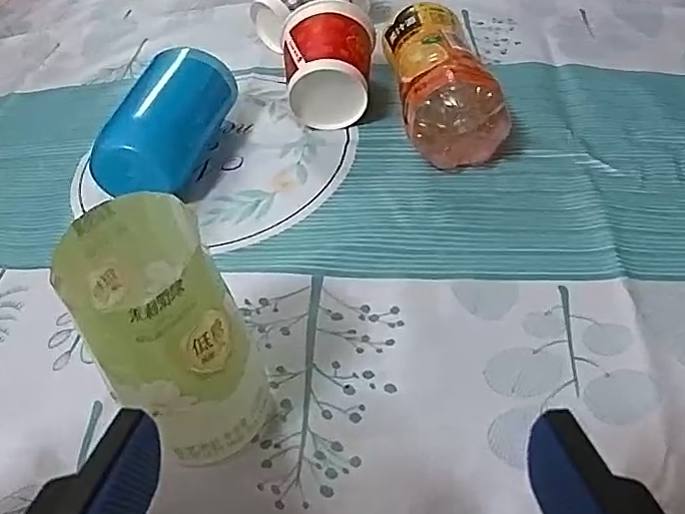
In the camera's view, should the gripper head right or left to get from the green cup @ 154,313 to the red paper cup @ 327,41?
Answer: right
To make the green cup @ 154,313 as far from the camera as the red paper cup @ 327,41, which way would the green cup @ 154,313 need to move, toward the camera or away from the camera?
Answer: away from the camera
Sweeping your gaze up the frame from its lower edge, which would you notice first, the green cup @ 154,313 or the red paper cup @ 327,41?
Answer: the green cup
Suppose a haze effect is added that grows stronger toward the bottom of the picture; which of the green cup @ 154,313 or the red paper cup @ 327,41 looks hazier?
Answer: the green cup
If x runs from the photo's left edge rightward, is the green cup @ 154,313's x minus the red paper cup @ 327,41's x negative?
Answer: yes
